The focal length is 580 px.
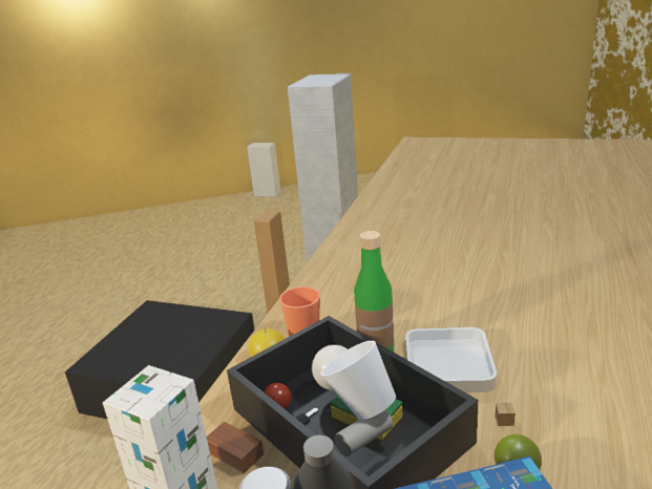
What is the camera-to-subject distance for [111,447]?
203.9 centimetres

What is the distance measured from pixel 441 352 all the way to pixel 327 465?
0.44 meters

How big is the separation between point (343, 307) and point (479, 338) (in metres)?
0.27

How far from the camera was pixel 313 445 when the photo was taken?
588mm

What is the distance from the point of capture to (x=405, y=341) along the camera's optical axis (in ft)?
3.34

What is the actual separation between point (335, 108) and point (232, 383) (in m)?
1.92

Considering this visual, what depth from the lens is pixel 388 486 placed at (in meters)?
0.68

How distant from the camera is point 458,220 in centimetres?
145.8

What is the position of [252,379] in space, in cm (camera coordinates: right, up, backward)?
(-11.2, -20.5, -88.8)

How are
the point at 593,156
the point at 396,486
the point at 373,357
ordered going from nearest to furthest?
the point at 396,486
the point at 373,357
the point at 593,156

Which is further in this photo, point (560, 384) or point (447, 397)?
point (560, 384)

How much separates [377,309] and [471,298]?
0.999 feet

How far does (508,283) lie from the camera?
116.4 centimetres

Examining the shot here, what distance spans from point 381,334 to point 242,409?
24.2 cm

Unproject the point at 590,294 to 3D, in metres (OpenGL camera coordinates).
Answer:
(0.500, -0.094, -1.105)

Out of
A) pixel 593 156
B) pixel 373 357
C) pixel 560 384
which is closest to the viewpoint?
pixel 373 357

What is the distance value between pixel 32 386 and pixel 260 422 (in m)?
1.95

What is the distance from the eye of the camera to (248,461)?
778mm

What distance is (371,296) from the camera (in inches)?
35.02

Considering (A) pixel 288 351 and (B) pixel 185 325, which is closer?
(A) pixel 288 351

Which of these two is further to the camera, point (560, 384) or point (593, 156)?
point (593, 156)

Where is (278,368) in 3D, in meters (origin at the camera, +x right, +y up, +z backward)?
(-0.074, -0.196, -0.918)

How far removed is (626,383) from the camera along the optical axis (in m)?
0.88
